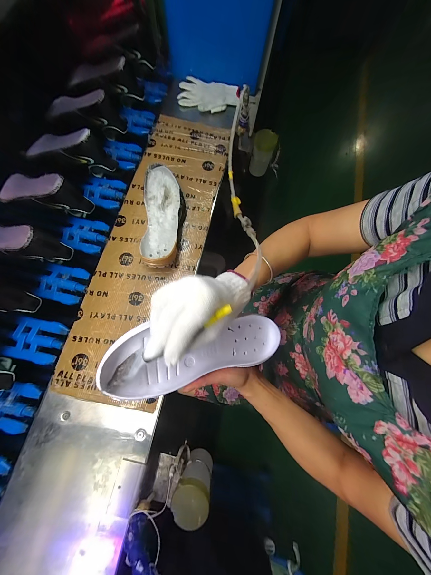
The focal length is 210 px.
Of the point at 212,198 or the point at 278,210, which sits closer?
the point at 212,198

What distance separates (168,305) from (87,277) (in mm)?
405

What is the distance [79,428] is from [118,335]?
18.8cm

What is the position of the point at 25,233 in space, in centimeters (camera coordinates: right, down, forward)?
(-39.8, -11.3, 43.9)

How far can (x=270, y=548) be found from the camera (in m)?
0.633

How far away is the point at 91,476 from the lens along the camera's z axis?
395mm

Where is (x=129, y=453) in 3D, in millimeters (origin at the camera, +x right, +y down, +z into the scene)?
(-170, 326, 411)

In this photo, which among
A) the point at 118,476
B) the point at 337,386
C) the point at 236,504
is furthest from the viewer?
the point at 236,504

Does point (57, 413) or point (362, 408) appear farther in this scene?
point (57, 413)

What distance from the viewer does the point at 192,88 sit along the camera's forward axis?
674 millimetres

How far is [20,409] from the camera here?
43.5cm

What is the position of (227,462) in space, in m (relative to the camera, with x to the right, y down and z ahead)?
(0.054, 0.803, 0.961)

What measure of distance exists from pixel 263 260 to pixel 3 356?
0.611 m

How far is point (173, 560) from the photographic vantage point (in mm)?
575

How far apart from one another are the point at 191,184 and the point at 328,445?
2.088ft

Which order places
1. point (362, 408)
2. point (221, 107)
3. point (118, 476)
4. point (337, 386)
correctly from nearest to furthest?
1. point (362, 408)
2. point (337, 386)
3. point (118, 476)
4. point (221, 107)

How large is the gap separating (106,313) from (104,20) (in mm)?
954

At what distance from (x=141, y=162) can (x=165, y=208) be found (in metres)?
0.183

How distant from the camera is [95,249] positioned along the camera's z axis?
55.1 centimetres

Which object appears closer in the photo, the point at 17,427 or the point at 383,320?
the point at 383,320

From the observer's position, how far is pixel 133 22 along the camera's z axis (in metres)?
0.647

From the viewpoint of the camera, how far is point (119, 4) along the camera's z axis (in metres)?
0.625

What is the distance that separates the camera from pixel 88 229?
56.6 centimetres
